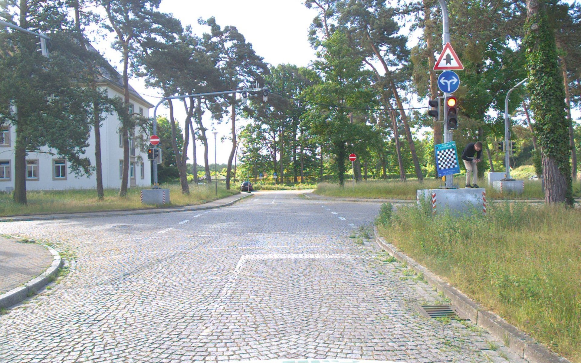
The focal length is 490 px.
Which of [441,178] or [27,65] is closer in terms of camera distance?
[27,65]

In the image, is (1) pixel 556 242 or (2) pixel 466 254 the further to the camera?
(1) pixel 556 242

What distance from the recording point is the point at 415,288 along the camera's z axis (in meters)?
7.08

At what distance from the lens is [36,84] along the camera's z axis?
26.4m

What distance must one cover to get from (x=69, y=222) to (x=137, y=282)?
14618 mm

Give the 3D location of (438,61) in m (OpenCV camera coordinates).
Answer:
(3.92, -3.04, 13.36)

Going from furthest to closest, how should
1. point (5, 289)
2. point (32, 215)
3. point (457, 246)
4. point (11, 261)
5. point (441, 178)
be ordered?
1. point (441, 178)
2. point (32, 215)
3. point (11, 261)
4. point (457, 246)
5. point (5, 289)

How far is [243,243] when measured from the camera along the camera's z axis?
12.0m

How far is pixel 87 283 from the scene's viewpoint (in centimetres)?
810

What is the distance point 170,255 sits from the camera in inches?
416

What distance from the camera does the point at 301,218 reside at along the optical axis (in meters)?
18.8

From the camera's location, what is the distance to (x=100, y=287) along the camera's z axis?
24.9ft

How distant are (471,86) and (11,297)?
126 ft

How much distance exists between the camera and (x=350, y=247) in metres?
11.2

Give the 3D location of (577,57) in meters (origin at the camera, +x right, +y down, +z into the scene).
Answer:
(10.99, -4.50, 19.00)

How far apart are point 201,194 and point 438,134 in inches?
722

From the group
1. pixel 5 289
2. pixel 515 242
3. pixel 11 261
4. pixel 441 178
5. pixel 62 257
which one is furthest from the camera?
pixel 441 178

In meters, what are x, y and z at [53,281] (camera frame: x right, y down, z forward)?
(-4.25, 1.72, 8.59)

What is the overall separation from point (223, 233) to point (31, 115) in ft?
57.4

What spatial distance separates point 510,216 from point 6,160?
2171 inches

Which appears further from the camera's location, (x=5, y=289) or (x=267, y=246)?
(x=267, y=246)

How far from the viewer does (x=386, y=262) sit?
30.4 feet

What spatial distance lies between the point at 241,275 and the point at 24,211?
21.6m
